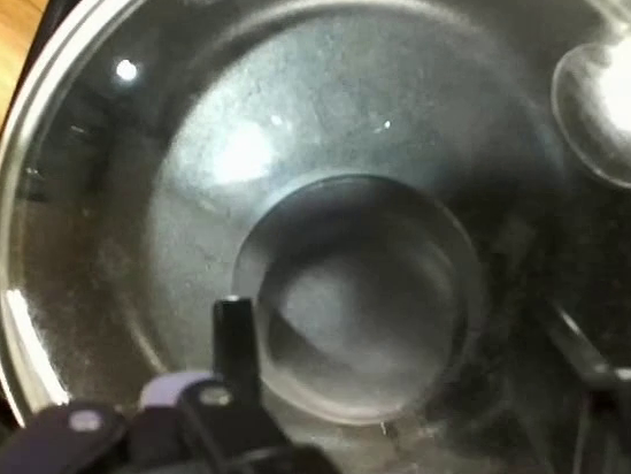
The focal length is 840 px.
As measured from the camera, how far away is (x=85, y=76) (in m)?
0.22

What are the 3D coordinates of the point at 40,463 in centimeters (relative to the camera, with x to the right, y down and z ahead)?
(-3.5, 2.9, 10.4)

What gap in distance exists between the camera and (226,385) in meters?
0.13

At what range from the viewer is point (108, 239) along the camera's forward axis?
0.777 ft

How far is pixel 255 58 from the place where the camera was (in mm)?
228

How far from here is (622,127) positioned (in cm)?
22.5

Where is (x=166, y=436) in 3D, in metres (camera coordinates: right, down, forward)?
(-0.021, 0.029, 0.118)

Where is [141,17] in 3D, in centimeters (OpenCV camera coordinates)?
(-4.4, -5.5, 21.2)

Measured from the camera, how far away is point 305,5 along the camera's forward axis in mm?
222

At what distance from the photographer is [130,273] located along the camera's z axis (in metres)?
0.24

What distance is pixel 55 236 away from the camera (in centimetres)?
22.9

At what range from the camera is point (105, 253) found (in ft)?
0.78
